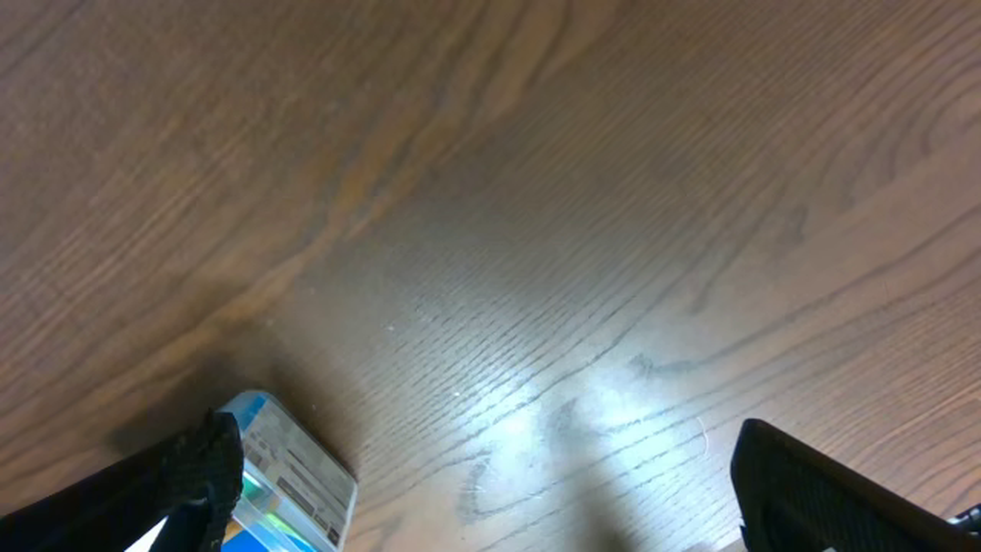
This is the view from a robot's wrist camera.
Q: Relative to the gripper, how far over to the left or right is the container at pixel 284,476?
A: Left: 126 millimetres
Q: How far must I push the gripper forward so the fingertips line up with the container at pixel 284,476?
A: 154 millimetres
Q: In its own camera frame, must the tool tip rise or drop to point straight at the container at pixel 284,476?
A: Down
